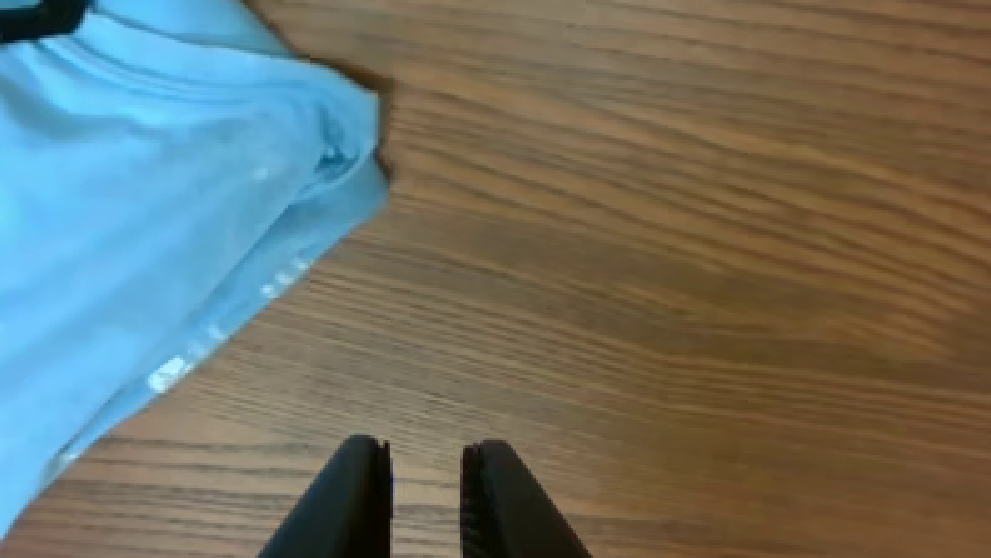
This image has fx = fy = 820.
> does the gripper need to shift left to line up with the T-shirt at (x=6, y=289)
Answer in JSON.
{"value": true}
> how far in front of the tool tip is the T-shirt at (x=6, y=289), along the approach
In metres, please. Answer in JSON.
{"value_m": 0.182}
